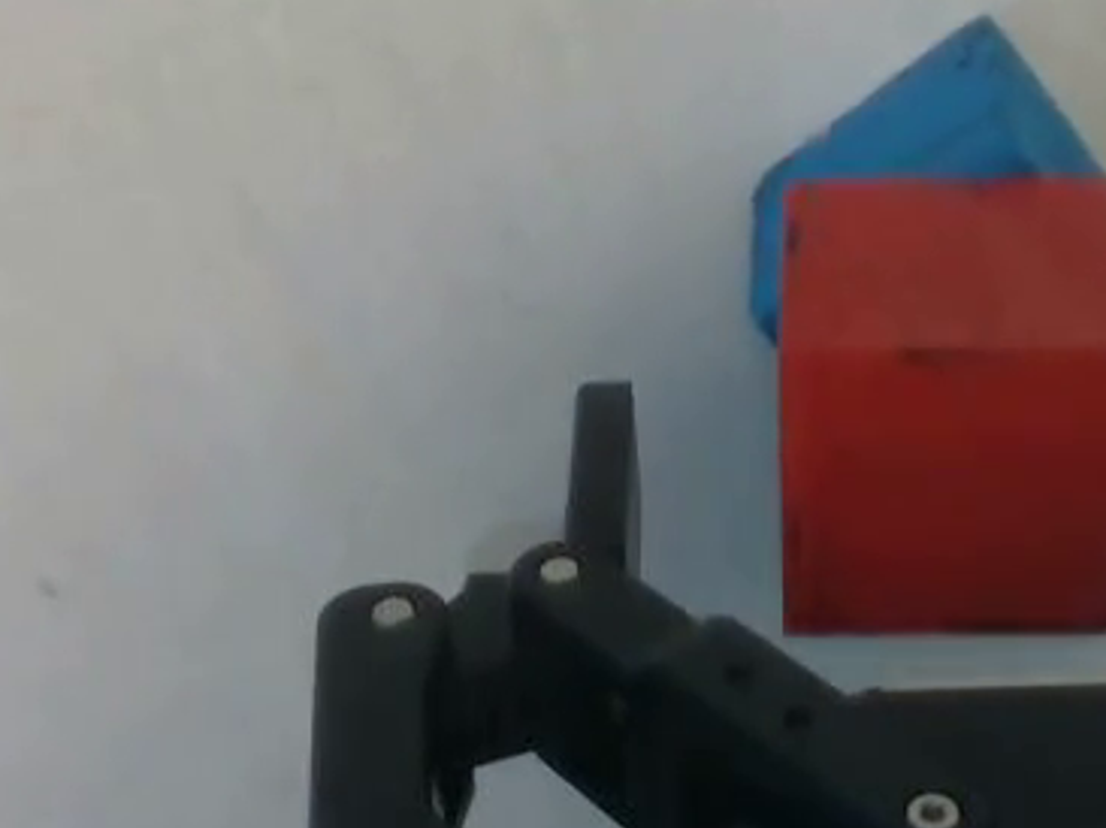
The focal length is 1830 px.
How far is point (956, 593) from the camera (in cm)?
26.1
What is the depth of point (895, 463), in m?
0.25
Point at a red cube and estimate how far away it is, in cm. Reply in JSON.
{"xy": [965, 321], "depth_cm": 24.0}
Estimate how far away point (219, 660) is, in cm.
40.3
